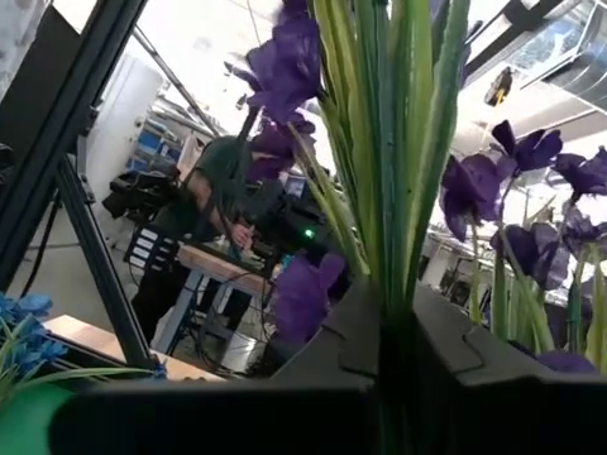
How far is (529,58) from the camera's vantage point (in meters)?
2.249

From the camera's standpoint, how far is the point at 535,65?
2.274m

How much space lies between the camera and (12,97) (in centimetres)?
286.2

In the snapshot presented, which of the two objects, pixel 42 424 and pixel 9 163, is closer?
pixel 42 424

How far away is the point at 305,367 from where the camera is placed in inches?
2.40

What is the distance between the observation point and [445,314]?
0.253 feet

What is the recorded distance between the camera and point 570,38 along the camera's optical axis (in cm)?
203.7

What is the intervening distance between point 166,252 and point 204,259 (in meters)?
0.233

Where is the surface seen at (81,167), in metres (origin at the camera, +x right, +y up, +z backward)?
(-0.252, 0.069, -0.487)

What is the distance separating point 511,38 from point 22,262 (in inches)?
80.18

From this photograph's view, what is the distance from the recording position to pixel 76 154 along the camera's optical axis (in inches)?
18.87

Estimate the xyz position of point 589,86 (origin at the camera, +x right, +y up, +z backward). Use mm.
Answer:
(1633, 804, -2193)

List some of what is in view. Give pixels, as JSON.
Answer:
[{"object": "blossoms", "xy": [533, 152]}]

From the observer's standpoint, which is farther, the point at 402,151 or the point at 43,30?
the point at 43,30

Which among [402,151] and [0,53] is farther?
[0,53]

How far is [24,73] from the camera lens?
286.7 cm

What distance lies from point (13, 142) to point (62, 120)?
319.4 cm

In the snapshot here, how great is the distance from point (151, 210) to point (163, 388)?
1.936m
